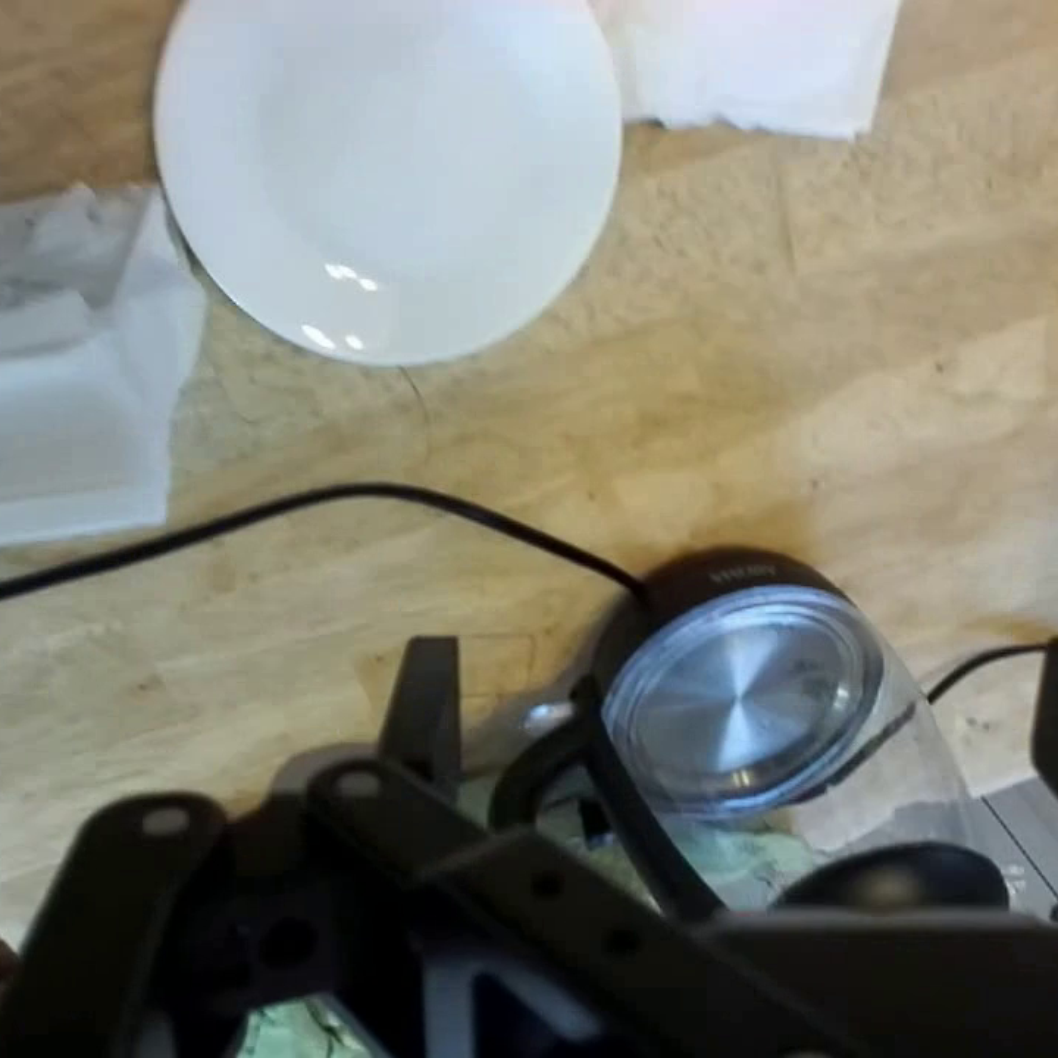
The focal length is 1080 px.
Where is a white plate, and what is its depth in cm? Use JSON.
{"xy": [388, 130], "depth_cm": 40.9}
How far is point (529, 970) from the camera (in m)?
0.08
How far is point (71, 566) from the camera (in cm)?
48.4
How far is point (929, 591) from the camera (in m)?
0.62
